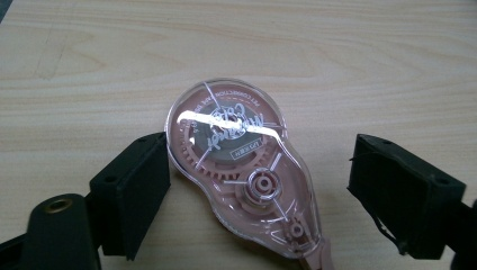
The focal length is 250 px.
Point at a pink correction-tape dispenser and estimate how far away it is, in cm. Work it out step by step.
Location: (242, 169)
Endpoints: (199, 82), (284, 256)
Apparent size = √((284 − 199)² + (256 − 82)²) = 194 px
Real size ≈ 8.6 cm
Depth = focal length × real size / apparent size = 250 × 8.6 / 194 = 11.1 cm
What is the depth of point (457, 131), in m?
0.133
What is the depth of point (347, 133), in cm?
12.6
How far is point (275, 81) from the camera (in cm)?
13.6
